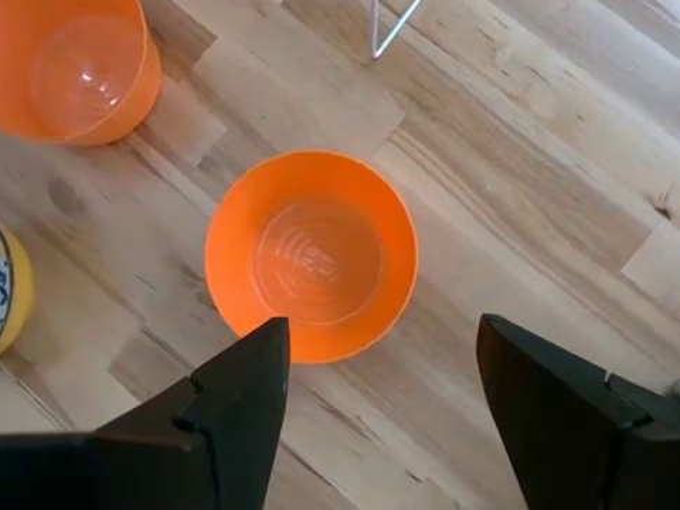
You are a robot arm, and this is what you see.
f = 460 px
Which one is closer up, the spot at [220, 31] or the spot at [636, 398]? the spot at [636, 398]
The spot at [483, 342] is how far from the camera (mm)? 101 millimeters
From the camera, how far is the spot at [191, 21] (mm)? 325 millimeters
